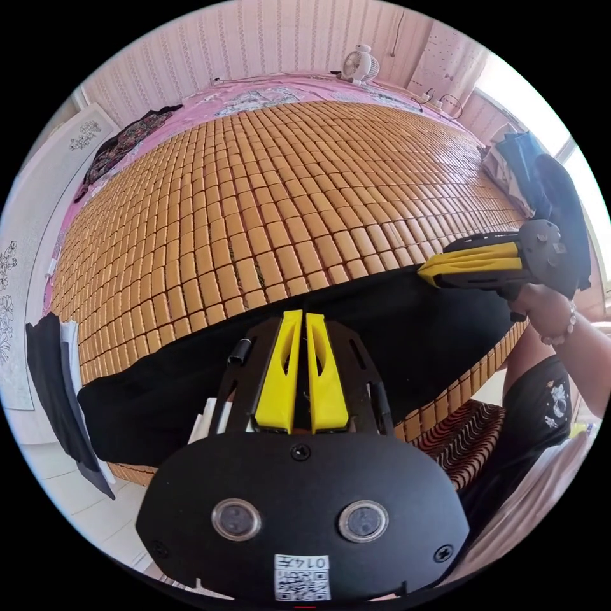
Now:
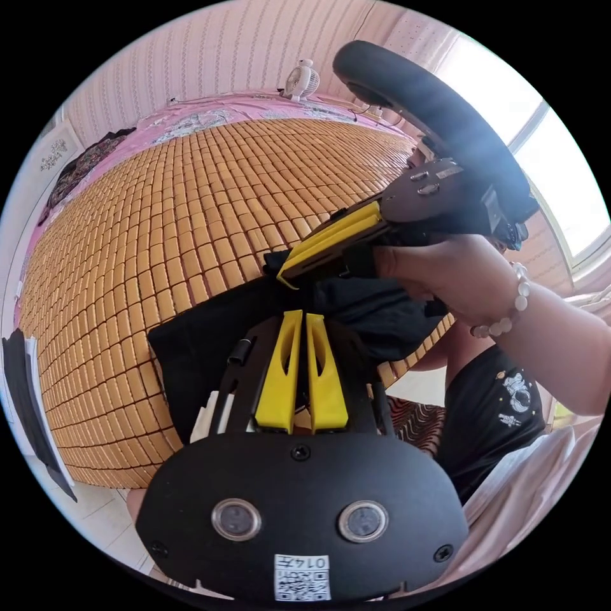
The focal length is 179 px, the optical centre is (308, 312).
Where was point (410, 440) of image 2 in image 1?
[475, 434]
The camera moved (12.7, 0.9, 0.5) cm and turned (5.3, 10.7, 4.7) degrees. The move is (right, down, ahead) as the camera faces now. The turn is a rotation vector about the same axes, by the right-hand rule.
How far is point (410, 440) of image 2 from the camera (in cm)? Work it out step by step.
Match in image 1: (475, 434)
Lens distortion: too large to triangulate
Depth by eye ≈ 23.4 cm
